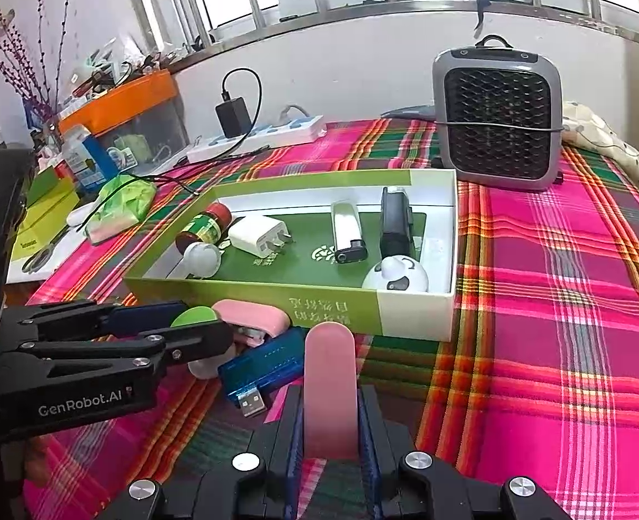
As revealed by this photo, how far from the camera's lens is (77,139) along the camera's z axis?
1.897 ft

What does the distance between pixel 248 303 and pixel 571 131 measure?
443mm

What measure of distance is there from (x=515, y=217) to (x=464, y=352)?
0.145 metres

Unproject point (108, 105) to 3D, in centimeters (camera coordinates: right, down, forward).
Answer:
(-43.3, -33.9, 56.0)

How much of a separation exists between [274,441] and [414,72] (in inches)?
26.60

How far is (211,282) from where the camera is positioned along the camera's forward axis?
7.90 inches

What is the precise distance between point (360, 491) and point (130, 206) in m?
0.439

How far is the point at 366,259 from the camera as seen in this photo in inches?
9.40

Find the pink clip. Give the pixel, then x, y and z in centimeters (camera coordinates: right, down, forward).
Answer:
(330, 382), at (0.4, 4.0, 10.7)

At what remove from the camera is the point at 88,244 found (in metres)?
0.443

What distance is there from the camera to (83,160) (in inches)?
24.05

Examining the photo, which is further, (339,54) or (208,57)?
(208,57)

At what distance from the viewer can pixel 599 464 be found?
9.1 cm

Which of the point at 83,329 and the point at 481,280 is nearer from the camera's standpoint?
the point at 83,329

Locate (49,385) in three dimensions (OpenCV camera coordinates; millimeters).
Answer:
(-91, 37, 81)

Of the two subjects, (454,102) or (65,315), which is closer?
(65,315)

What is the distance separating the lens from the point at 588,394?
119mm

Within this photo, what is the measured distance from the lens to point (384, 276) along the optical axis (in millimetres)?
190
